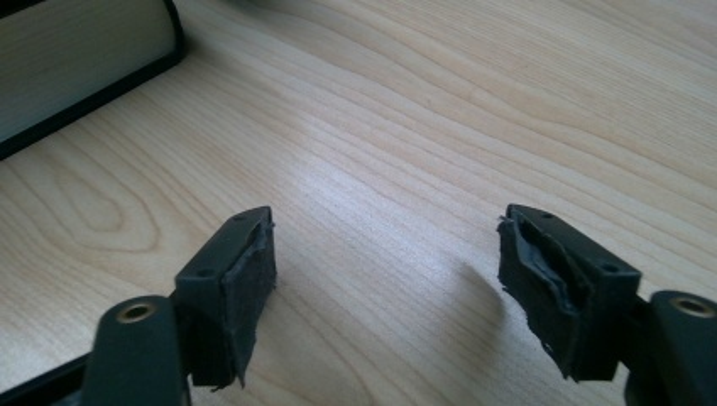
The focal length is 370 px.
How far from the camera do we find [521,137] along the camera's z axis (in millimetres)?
139

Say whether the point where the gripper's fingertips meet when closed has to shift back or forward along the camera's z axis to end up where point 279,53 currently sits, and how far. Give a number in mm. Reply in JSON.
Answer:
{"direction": "forward", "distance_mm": 42}

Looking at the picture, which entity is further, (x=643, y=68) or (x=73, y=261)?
(x=643, y=68)

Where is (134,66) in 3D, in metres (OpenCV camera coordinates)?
(-0.084, -0.051, 0.137)

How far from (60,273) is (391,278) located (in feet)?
0.305

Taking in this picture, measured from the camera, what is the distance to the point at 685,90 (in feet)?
0.523

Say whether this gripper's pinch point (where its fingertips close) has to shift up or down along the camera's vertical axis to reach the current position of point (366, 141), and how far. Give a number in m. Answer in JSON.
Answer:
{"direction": "up", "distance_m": 0.029}

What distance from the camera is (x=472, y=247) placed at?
11.4 cm

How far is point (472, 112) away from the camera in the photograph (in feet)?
0.474

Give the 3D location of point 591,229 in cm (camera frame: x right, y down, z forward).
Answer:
(7.7, 0.9, 12.1)

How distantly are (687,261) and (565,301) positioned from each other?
83 mm

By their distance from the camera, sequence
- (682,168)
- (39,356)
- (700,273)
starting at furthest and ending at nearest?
1. (682,168)
2. (700,273)
3. (39,356)

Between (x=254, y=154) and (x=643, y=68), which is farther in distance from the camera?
(x=643, y=68)

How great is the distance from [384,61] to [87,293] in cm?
13.3

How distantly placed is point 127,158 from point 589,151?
0.166 metres

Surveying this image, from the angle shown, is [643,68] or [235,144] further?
[643,68]

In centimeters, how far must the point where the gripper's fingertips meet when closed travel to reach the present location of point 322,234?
2.0

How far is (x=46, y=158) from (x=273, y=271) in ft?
0.288

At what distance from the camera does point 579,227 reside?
12.1 cm

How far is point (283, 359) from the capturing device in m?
0.094

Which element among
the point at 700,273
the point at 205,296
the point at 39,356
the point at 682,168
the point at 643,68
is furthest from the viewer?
the point at 643,68

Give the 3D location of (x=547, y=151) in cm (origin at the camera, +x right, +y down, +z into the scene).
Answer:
(7.1, -1.9, 13.7)

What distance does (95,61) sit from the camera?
126 millimetres

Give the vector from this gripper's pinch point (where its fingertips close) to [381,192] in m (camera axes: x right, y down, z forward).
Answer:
(-0.001, -0.010, 0.010)

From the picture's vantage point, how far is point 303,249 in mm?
110

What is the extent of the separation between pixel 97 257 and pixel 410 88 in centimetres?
12.2

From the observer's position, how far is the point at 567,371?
0.220 ft
